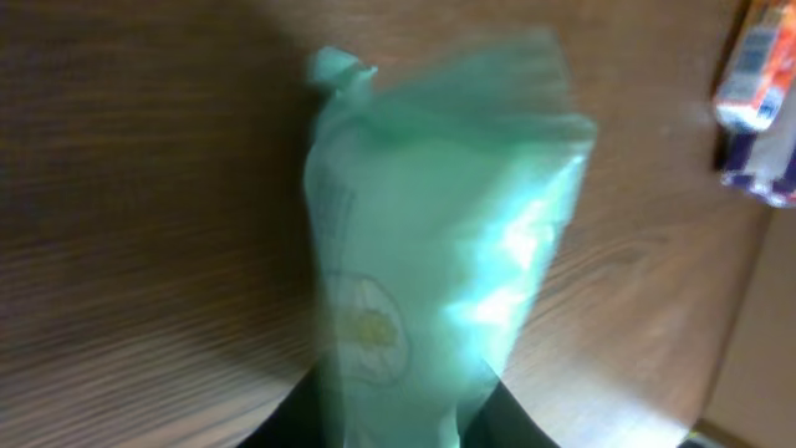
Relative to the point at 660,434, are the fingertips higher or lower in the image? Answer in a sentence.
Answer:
The fingertips are higher in the image.
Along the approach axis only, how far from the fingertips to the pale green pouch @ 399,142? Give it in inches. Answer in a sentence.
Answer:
Looking down the gripper's axis, the fingertips are behind the pale green pouch @ 399,142 by 0.8 inches.
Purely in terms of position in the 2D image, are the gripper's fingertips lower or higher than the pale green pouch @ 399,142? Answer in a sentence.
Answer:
The gripper's fingertips are lower in the 2D image.
